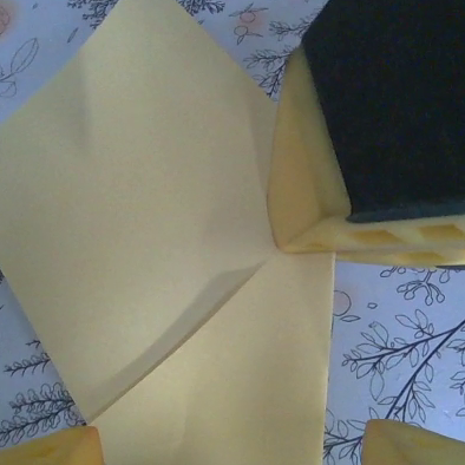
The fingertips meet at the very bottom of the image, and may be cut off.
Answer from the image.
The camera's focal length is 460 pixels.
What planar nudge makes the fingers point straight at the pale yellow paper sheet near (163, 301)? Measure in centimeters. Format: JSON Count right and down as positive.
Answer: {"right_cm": -2.0, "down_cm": -0.5}
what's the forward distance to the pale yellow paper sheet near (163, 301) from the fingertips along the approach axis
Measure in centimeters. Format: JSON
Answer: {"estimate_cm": 5.2}
